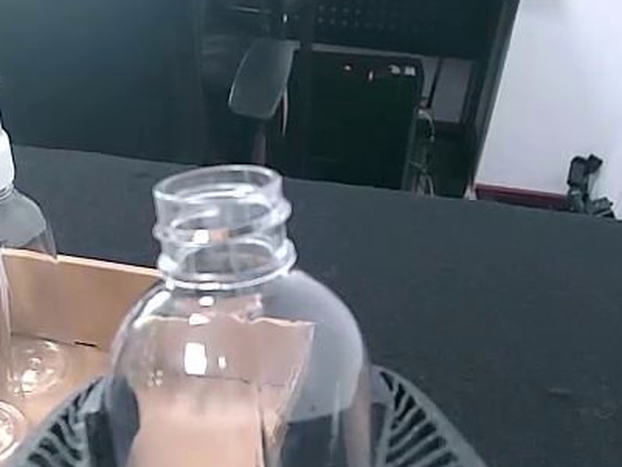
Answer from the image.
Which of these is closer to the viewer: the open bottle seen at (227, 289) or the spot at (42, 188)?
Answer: the open bottle seen at (227, 289)
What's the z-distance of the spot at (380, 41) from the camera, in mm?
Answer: 1716 mm
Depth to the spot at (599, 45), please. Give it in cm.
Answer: 156 cm
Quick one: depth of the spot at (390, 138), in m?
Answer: 1.72 m
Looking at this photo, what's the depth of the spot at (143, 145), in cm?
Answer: 84 cm
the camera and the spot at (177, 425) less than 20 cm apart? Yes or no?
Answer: yes
